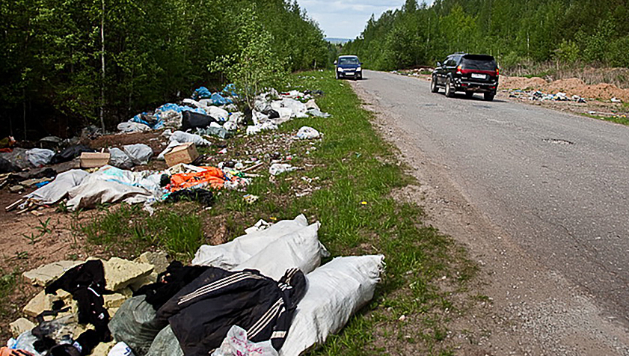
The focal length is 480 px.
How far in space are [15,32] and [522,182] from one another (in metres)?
11.4

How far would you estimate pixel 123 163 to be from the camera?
28.6ft

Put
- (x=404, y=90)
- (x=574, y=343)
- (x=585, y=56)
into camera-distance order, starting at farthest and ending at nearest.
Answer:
1. (x=585, y=56)
2. (x=404, y=90)
3. (x=574, y=343)

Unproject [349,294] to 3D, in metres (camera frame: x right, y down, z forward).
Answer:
(0.26, 0.87, 3.57)

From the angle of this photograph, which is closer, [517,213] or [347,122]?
[517,213]

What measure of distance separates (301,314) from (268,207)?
2927 millimetres

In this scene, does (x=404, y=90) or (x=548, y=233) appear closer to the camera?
(x=548, y=233)

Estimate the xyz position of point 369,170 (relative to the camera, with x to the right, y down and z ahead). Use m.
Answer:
(0.90, -0.13, 7.70)

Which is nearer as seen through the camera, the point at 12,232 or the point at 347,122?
the point at 12,232

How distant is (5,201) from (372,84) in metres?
25.0

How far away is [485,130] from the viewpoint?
11346 mm

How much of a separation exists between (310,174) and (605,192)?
13.9 feet

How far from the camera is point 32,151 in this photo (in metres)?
9.68

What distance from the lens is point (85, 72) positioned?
12.5 meters

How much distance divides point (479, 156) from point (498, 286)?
4966 mm

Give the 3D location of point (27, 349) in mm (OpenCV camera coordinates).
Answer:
(-2041, 1220, 3483)

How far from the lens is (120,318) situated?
3.59m

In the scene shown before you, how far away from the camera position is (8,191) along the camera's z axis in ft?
25.0

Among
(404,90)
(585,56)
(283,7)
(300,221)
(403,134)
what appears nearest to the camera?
(300,221)

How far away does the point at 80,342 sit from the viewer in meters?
3.54

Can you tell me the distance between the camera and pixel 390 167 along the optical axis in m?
7.87

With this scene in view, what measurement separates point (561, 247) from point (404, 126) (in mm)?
7923

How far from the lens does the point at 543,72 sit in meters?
39.4
